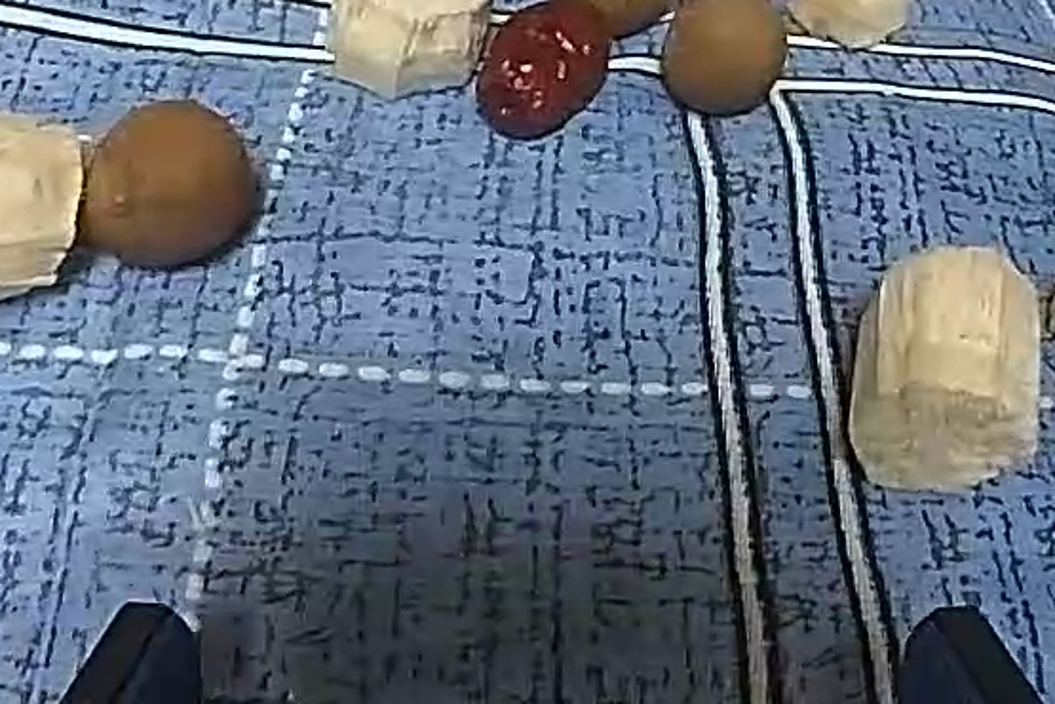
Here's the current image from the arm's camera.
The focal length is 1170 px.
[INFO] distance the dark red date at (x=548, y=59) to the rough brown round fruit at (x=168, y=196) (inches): 2.7
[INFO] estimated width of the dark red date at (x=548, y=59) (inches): 0.8
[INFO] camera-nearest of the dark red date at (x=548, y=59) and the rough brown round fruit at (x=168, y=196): rough brown round fruit
